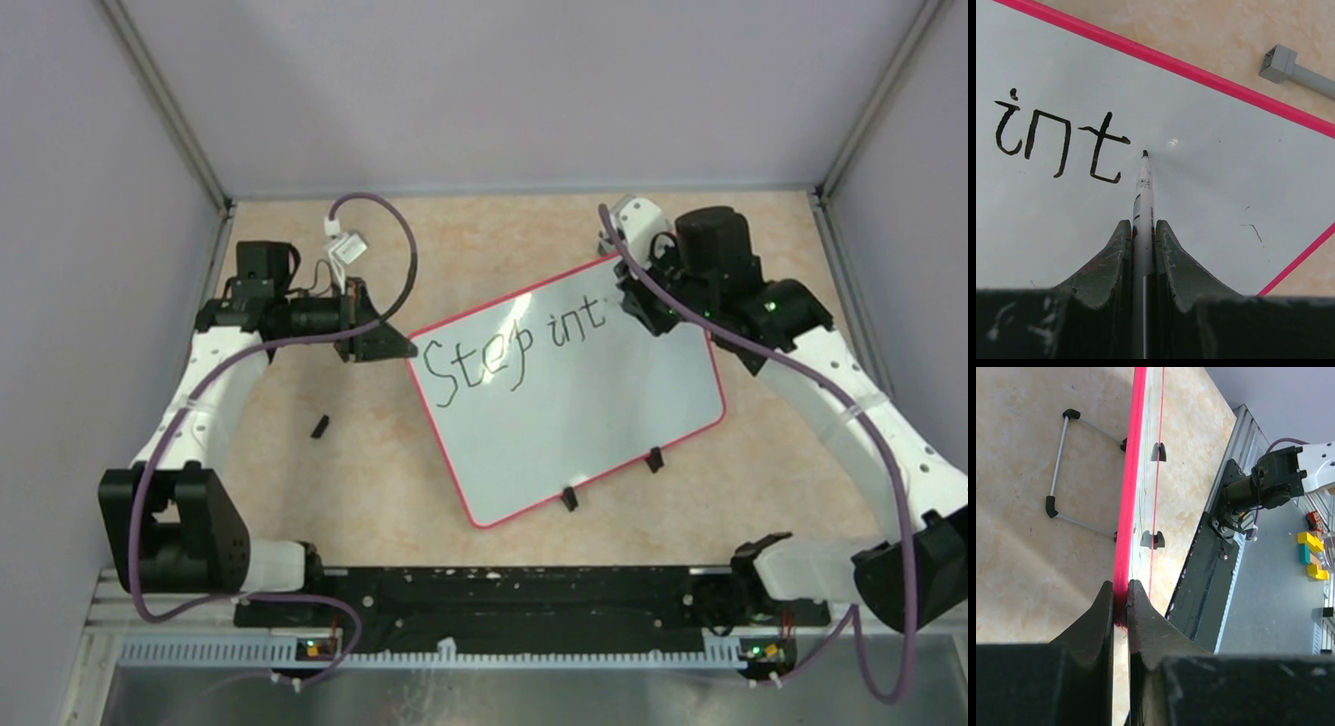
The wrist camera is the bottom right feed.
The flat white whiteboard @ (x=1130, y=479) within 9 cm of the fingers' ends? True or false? true
